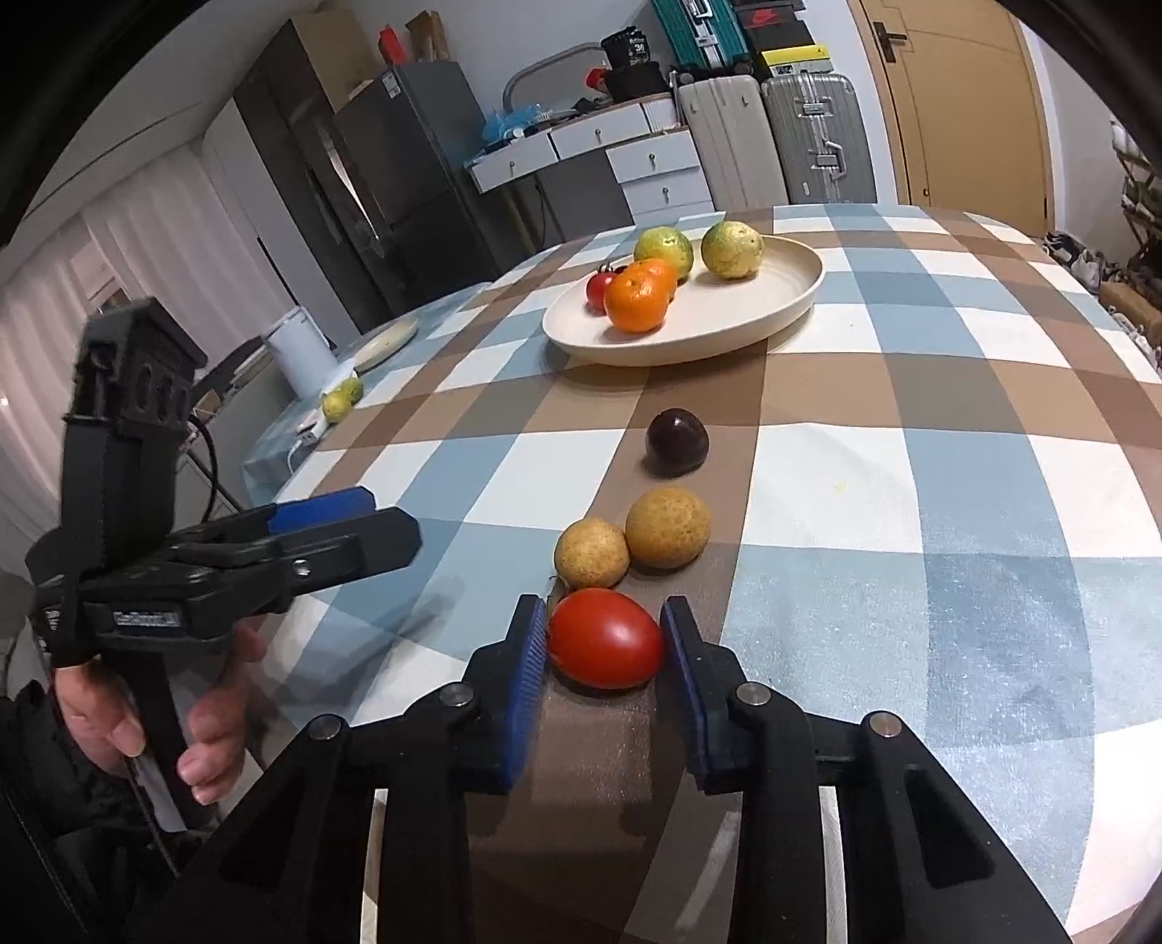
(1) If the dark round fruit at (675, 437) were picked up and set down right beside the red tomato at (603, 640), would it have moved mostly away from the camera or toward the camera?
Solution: toward the camera
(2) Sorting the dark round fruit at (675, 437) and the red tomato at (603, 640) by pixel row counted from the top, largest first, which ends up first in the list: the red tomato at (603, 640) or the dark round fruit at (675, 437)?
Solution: the red tomato
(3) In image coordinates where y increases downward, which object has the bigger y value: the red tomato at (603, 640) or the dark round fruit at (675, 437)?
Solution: the red tomato
